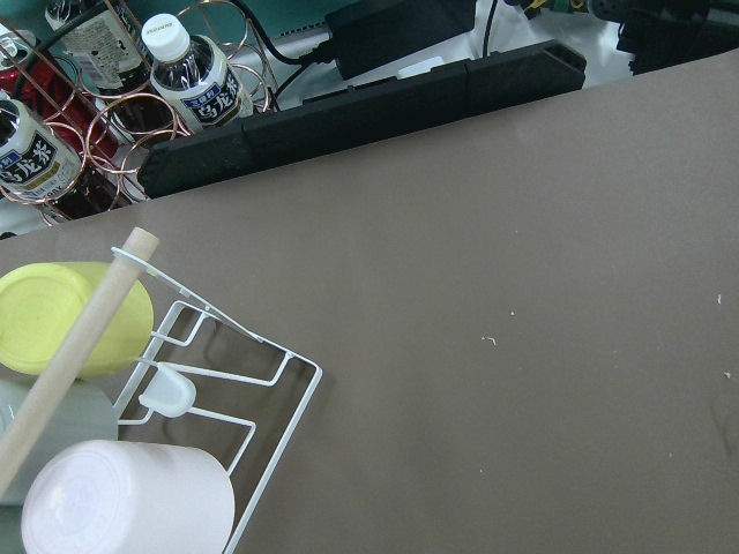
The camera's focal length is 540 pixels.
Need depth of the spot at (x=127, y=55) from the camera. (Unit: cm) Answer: 48.6
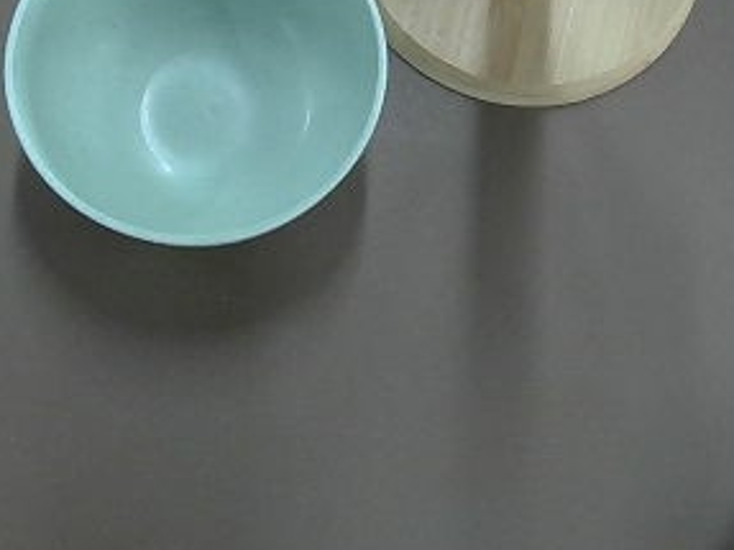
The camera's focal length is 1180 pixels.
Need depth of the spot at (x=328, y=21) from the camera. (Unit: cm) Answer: 43.8
